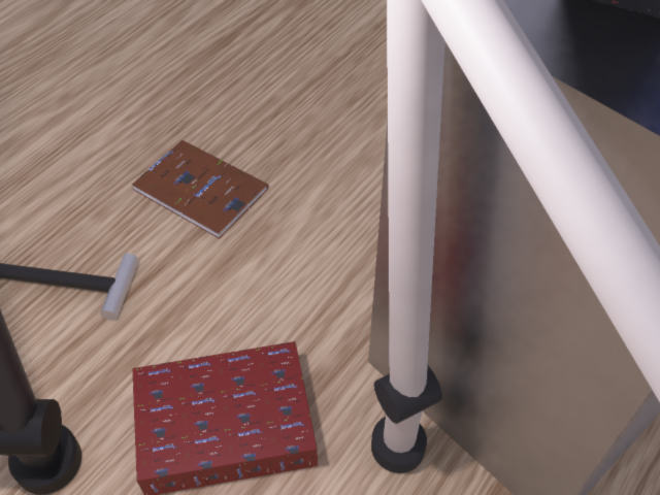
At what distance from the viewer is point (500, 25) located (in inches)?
17.58

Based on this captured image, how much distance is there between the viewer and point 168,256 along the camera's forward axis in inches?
47.35

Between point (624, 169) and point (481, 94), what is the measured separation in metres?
0.149

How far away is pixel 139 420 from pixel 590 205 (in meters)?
0.720

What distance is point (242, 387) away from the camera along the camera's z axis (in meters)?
0.996

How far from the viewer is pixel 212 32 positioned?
5.160 ft

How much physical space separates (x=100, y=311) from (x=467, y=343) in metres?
0.568

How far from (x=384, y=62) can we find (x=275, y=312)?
0.629 meters

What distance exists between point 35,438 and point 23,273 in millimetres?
367

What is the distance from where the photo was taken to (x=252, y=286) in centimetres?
116.6

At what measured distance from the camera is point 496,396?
0.858 m

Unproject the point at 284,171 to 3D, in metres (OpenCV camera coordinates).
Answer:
(-0.081, -0.134, 1.319)

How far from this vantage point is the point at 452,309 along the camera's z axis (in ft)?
2.706

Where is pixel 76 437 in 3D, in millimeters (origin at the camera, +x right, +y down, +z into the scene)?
(-347, 261, 1008)

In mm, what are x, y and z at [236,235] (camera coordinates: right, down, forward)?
(-155, -20, 1229)

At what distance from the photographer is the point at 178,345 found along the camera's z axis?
3.605ft

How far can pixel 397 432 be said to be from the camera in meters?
0.918

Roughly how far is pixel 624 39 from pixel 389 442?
577mm
